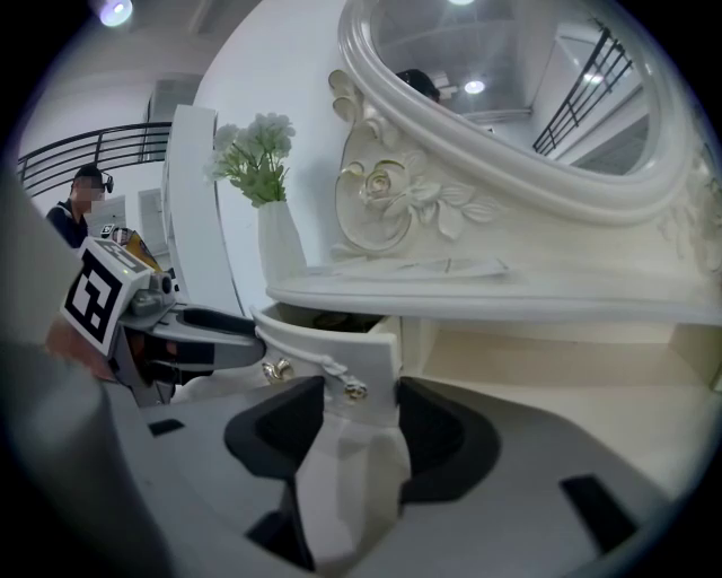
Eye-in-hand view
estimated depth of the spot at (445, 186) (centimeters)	15.9
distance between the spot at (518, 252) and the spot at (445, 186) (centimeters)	10.5
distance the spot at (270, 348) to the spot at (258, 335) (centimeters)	1.4
